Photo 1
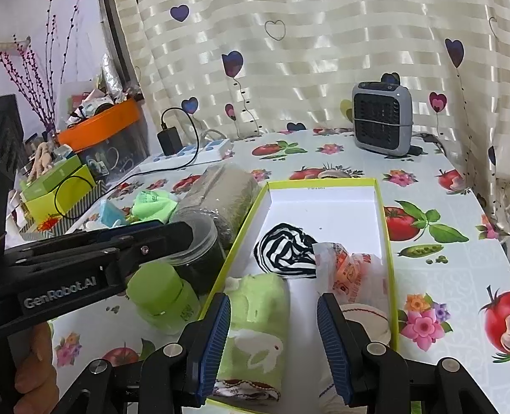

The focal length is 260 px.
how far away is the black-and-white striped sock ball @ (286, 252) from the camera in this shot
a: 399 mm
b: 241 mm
b
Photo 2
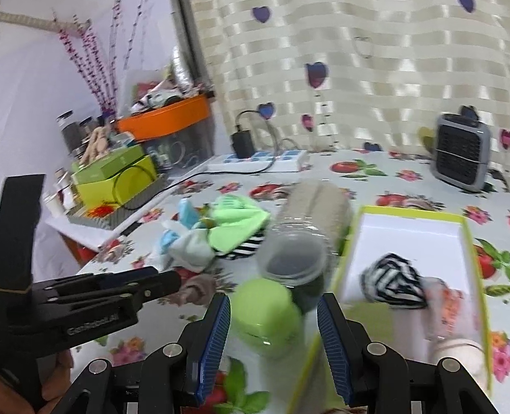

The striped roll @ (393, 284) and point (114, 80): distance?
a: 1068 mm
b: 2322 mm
a
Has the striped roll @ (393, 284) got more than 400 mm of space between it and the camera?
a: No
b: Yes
a
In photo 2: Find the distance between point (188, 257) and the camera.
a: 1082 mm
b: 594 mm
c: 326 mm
c
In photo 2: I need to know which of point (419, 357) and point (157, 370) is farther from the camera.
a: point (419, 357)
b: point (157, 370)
a
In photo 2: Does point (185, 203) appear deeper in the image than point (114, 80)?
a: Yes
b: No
b
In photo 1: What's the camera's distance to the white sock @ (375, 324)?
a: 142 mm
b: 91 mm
a
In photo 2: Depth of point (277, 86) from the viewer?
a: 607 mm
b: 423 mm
a
